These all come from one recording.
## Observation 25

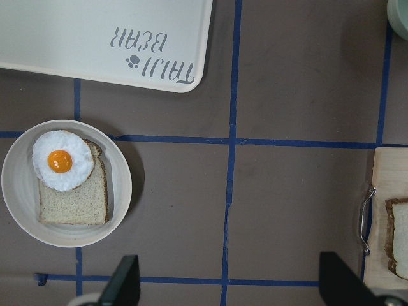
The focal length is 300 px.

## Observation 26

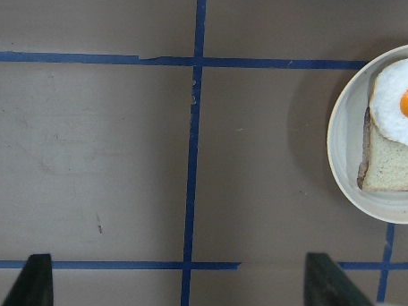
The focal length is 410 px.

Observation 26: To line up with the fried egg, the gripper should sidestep right.
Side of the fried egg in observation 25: left.
